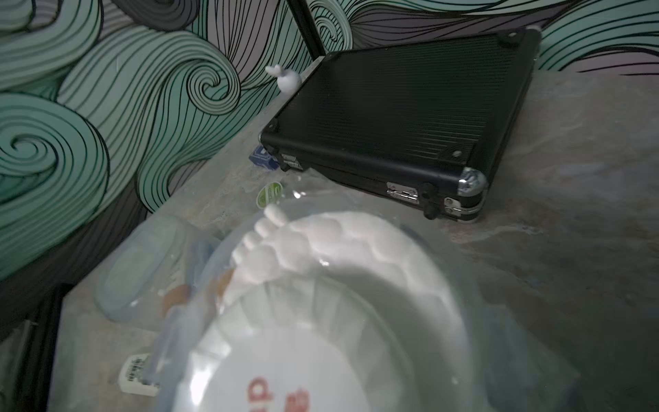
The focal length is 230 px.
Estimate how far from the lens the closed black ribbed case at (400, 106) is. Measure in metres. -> Somewhere near 0.248 metres.
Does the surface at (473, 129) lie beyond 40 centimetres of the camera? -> No.
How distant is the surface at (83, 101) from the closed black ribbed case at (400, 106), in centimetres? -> About 51.7 centimetres, straight-line.
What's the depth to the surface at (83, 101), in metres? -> Estimated at 0.388 metres.
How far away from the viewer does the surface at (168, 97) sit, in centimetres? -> Roughly 45.8 centimetres.
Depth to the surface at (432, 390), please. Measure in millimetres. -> It's roughly 62 millimetres from the lens.
